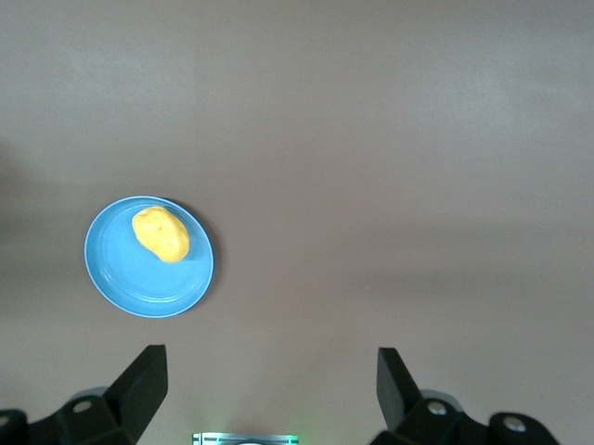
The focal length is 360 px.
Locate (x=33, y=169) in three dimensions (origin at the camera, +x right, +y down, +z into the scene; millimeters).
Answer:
(-402, -83, 539)

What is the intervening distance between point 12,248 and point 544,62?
2.804ft

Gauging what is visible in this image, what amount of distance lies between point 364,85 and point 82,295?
556mm

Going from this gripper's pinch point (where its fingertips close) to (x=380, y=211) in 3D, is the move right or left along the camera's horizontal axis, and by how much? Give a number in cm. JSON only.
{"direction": "right", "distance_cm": 13.7}

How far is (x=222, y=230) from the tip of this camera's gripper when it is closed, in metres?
0.42

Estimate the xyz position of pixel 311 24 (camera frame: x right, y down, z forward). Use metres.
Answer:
(0.017, -0.276, 0.494)

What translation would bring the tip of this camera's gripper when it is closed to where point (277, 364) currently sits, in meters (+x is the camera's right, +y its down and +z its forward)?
(-0.028, 0.184, 0.456)

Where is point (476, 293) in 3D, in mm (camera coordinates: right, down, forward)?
(293, 115, 589)

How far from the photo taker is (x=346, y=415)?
2.123 feet

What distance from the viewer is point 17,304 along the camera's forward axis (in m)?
0.59

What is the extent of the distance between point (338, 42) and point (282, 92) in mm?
103

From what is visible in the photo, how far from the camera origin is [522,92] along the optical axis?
517mm

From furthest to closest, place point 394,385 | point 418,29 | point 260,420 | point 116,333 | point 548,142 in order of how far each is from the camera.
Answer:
point 260,420
point 116,333
point 548,142
point 418,29
point 394,385

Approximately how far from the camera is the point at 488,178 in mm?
546

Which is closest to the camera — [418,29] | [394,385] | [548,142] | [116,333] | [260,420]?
[394,385]

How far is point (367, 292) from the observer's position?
1.929ft

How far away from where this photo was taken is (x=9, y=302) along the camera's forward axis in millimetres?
591

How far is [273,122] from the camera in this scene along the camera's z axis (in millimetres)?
525

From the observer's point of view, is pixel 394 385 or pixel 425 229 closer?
pixel 394 385

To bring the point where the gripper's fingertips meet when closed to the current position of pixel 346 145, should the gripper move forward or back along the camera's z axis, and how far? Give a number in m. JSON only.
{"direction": "forward", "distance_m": 0.369}

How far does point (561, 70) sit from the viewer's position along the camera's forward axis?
1.674 feet

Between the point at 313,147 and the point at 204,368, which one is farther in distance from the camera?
the point at 204,368

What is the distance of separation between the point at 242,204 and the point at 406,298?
0.31 metres

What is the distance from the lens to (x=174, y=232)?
0.52 meters

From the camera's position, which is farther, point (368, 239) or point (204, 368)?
point (204, 368)

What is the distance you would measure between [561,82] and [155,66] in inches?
22.98

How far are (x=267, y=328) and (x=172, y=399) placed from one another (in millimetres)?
224
